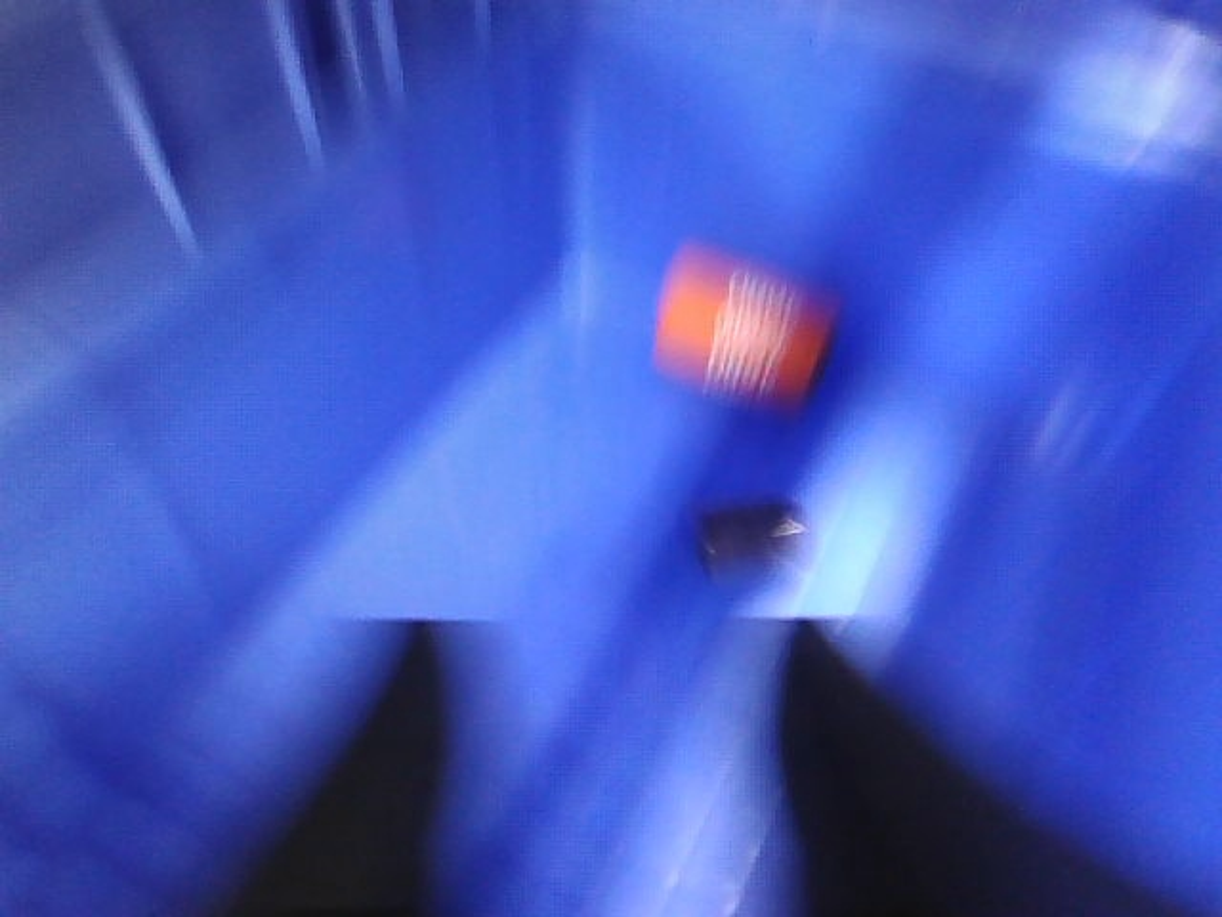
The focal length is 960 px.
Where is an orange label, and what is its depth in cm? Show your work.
Pixel: (743, 323)
Edge pixels: (660, 298), (820, 365)
Size in the image = √((820 - 660)² + (365 - 298)²) = 173 px
Physical size ≈ 7.8 cm
Depth = focal length × physical size / size in the image = 960 × 7.8 / 173 = 43.3 cm
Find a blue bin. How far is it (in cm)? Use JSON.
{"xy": [285, 438], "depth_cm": 33.5}
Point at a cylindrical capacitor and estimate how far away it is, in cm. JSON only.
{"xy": [747, 537], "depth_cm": 37.8}
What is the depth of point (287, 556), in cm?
35.9
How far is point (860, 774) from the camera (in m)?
0.079
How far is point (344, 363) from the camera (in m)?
0.349
